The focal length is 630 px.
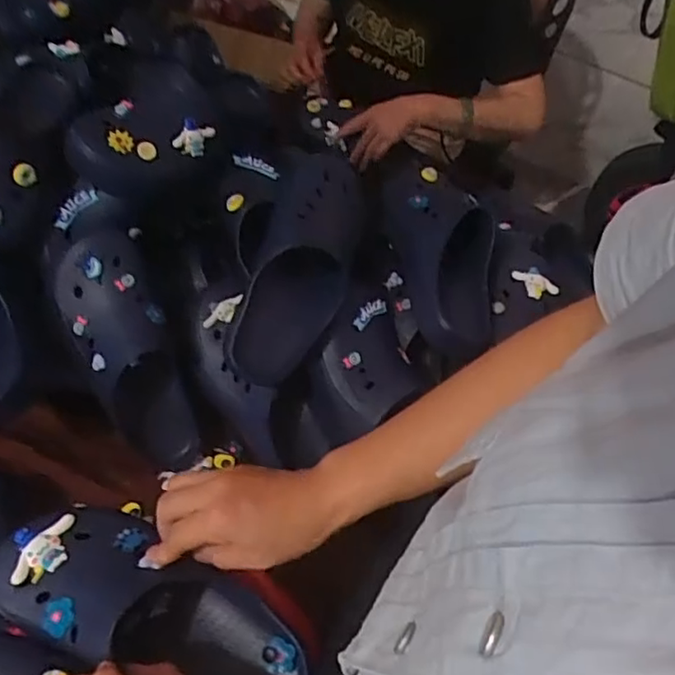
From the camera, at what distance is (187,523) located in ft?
1.441

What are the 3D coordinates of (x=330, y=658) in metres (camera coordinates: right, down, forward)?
(-0.007, 0.333, 0.651)

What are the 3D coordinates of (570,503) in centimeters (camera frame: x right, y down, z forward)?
(7.9, 5.6, 21.2)

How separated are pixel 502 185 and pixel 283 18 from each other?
1190mm

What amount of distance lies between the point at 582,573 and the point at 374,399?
54.9 cm

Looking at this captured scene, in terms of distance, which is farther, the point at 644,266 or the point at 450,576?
the point at 644,266

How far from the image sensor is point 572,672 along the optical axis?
0.180m

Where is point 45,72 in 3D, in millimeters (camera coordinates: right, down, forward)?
(-356, -324, 767)

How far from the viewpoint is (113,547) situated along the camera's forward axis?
483mm

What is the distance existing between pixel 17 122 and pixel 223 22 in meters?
1.378

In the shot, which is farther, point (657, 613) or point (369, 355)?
point (369, 355)

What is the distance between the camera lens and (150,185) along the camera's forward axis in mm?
764

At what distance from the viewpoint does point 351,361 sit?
74.7 centimetres

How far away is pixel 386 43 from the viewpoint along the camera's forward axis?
49.72 inches

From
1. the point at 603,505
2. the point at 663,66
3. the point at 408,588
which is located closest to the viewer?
the point at 603,505

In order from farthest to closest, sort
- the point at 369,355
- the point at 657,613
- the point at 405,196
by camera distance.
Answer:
the point at 405,196
the point at 369,355
the point at 657,613

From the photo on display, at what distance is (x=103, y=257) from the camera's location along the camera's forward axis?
28.74 inches

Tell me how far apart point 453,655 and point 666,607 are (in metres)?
0.081

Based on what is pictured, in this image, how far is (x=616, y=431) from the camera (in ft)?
0.708

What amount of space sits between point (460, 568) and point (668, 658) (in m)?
0.086

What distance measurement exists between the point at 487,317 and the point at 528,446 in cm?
58.8

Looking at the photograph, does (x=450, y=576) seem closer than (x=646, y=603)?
No

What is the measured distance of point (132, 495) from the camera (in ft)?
2.661
